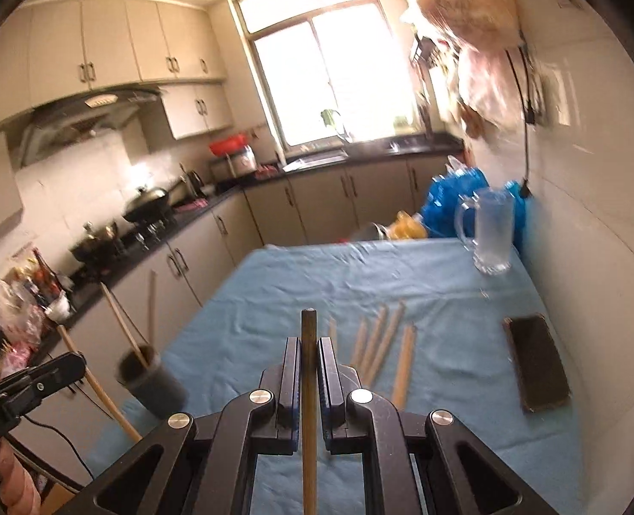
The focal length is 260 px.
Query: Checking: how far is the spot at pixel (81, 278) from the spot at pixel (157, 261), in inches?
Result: My estimate is 21.2 inches.
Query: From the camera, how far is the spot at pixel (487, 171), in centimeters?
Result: About 87.6 centimeters from the camera.
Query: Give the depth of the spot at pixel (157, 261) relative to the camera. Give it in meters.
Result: Somewhere near 1.072 meters.
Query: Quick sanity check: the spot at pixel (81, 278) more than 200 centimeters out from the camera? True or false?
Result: false
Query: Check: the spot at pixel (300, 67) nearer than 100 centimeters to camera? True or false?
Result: false
